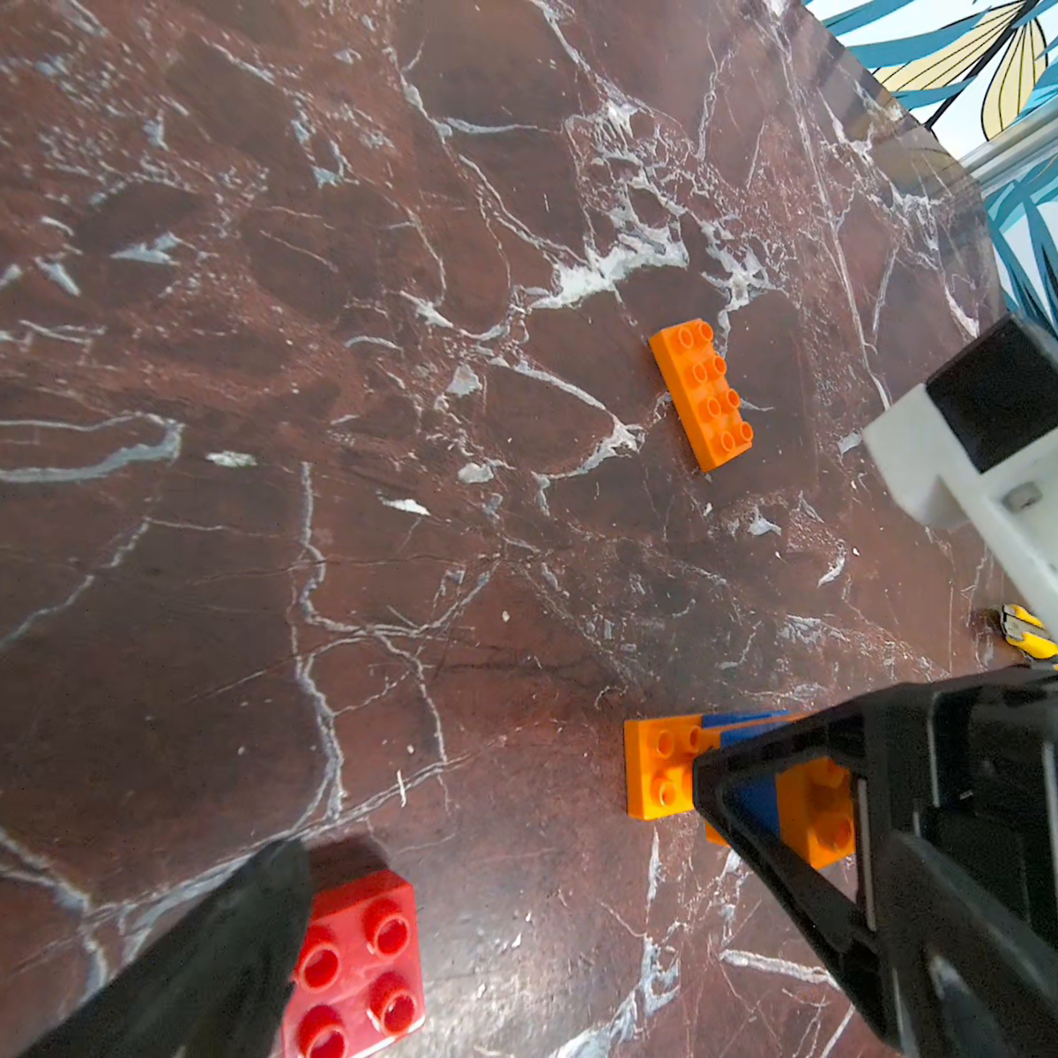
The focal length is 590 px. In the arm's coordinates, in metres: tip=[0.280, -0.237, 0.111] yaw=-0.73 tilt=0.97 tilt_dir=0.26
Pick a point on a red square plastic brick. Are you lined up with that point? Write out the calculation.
Red square plastic brick: pixel (356, 962)
Where the gripper would land if lowered straight down: (377, 799)
Error right in the picture: about -0.008 m
Error up in the picture: about -0.031 m
Picture right, in the arm's axes = (cos(yaw), sin(yaw)) = (cos(-0.73), sin(-0.73)) = (0.745, -0.667)
Picture up, in the arm's axes = (-sin(yaw), cos(yaw)) = (0.667, 0.745)
Move = error right * picture right + error up * picture up = -0.008 * (0.745, -0.667) + (-0.031) * (0.667, 0.745) = (-0.027, -0.018) m
New position = tip + move = (0.280, -0.237) + (-0.027, -0.018) = (0.253, -0.255) m
Length of the move = sqrt((-0.027)^2 + (-0.018)^2) = 0.032 m
Lined up (within 0.02 m)? 0.032 >= 0.02, so no
